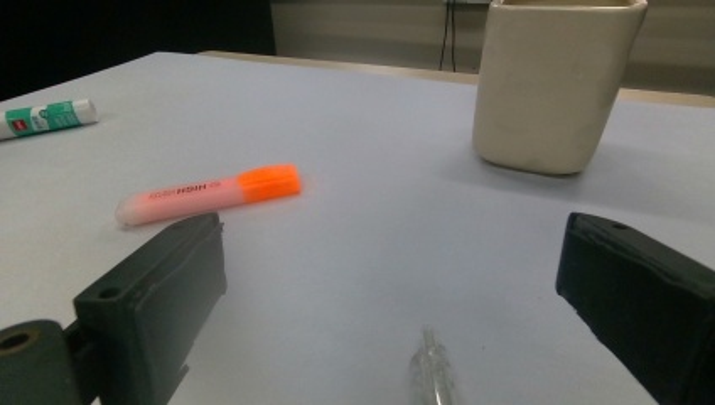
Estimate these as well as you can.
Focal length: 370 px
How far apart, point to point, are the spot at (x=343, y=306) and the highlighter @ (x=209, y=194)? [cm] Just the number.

12.5

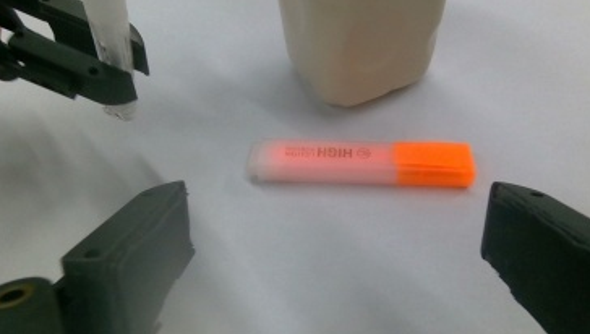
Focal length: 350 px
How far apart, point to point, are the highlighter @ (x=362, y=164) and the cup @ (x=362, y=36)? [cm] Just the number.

6.7

